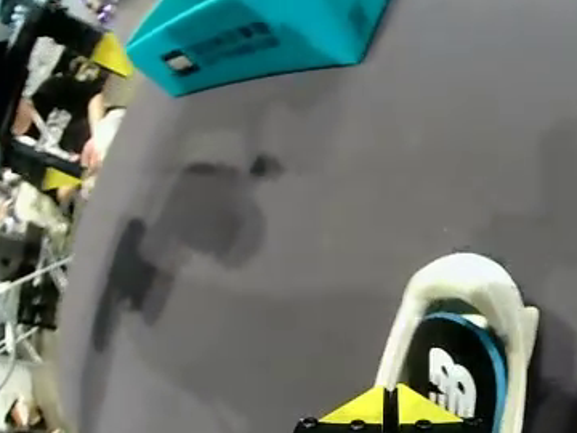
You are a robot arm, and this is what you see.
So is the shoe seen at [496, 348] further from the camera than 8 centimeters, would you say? yep
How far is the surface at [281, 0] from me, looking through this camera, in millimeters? ~290 millimeters
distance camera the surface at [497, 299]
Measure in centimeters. ~10.3 centimeters
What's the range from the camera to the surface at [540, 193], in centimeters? ~20.4 centimeters
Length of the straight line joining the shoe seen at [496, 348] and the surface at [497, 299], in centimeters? ~2.5 centimeters
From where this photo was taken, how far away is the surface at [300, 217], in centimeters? ~31.5 centimeters
